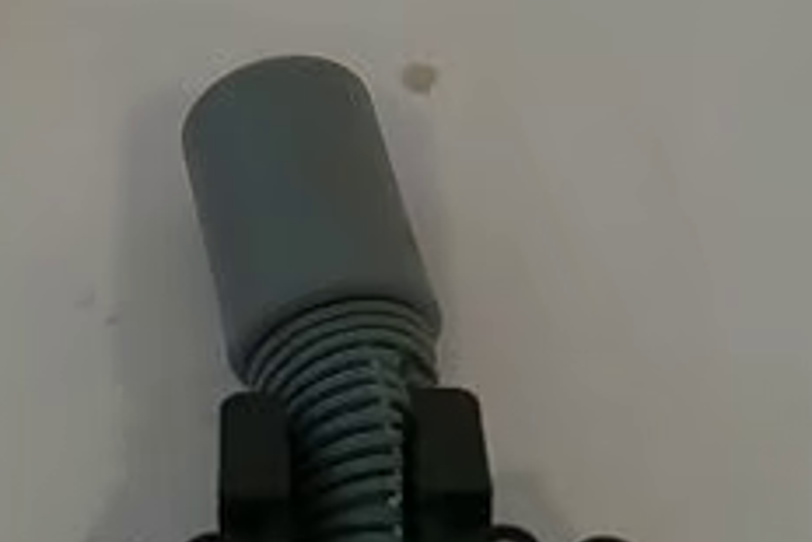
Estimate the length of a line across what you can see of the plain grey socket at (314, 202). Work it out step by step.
True size ≈ 2.5 cm
Edges: (203, 238), (393, 178)
Size in the image = √((393 - 203)² + (238 - 178)²) = 199 px
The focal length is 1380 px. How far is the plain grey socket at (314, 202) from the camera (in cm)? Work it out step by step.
Depth = focal length × true size / size in the image = 1380 × 2.5 / 199 = 17.3 cm
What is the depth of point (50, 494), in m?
0.166
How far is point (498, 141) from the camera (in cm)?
18.7
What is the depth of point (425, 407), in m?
0.161
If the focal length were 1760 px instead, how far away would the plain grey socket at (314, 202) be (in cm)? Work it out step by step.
Depth = focal length × true size / size in the image = 1760 × 2.5 / 199 = 22.1 cm
